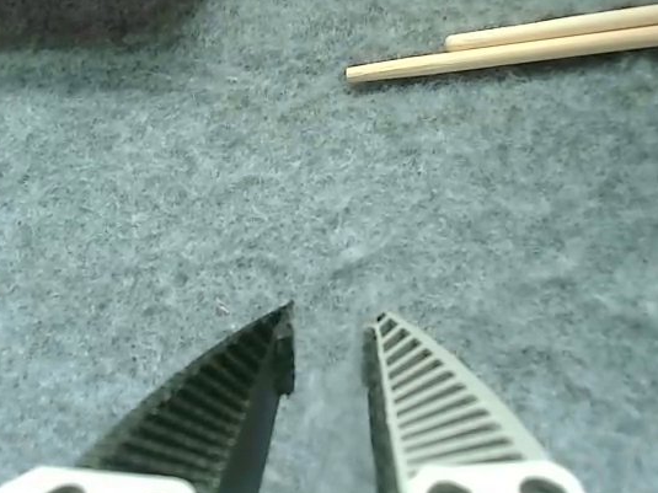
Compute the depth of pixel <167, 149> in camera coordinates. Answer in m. 0.177
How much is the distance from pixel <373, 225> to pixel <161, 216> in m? 0.066
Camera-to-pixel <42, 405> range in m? 0.166
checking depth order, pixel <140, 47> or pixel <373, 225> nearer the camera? pixel <373, 225>
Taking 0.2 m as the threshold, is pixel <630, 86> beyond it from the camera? nope
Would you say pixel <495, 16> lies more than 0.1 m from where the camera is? yep
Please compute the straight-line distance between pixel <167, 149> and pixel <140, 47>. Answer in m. 0.041
